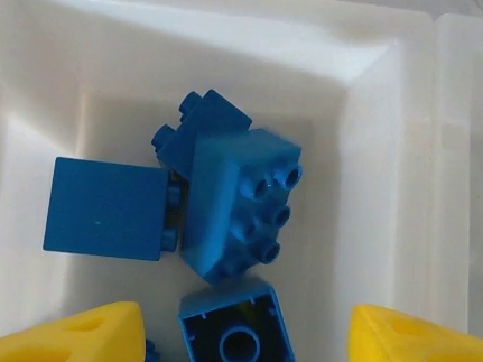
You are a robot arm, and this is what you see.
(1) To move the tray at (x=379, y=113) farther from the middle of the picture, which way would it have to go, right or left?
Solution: right
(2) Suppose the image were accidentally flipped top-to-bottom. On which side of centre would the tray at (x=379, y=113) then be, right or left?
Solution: right
